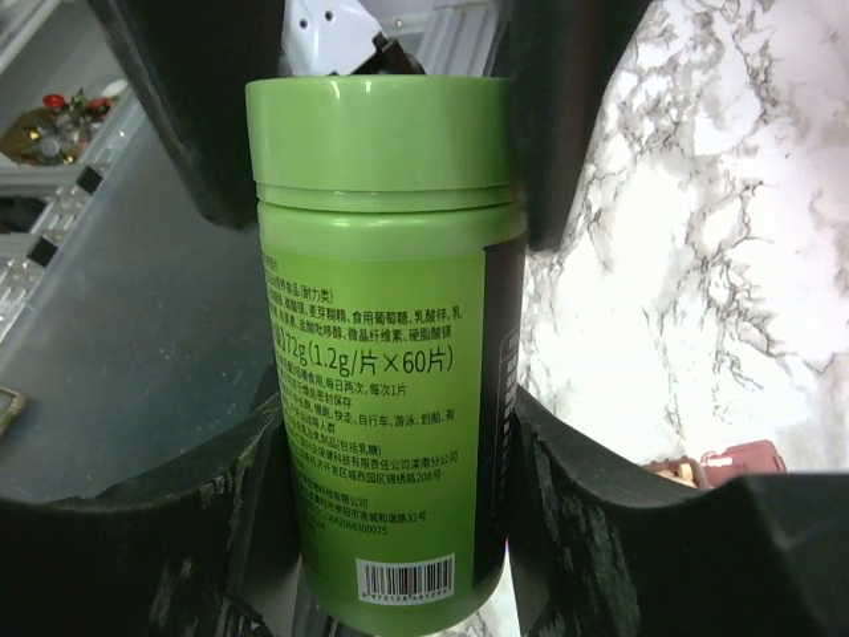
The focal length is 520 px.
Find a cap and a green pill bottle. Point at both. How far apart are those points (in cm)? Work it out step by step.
Cap: at (352, 142), depth ≈ 7.2 cm
Green pill bottle: at (393, 218), depth ≈ 7.5 cm
Difference in the image plane ≈ 1.1 cm
Depth difference = 7.5 - 7.2 = 0.3 cm
Total distance = √(difference in the image plane² + depth difference²) = √(1.1² + 0.3²) = 1.1 cm
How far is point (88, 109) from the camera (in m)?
1.837
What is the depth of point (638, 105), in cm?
47.6
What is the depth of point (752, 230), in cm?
38.4
